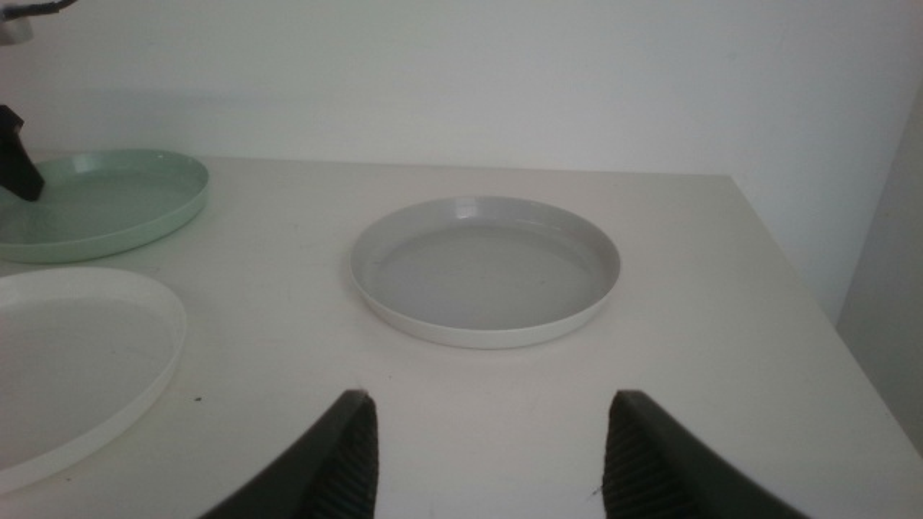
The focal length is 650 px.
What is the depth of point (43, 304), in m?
0.435
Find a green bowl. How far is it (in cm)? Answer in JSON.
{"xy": [100, 202], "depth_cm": 57.7}
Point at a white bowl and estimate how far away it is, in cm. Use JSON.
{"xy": [72, 359], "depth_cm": 38.3}
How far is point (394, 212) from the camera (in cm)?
51.0
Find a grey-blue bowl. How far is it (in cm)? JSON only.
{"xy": [488, 270], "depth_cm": 46.9}
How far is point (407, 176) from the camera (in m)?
0.632
